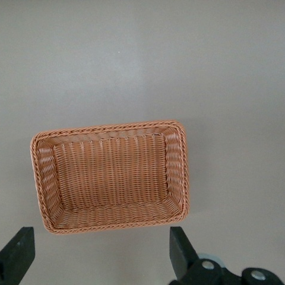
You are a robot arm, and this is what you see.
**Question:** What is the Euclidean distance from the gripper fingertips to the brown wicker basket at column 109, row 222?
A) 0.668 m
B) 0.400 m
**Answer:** B)

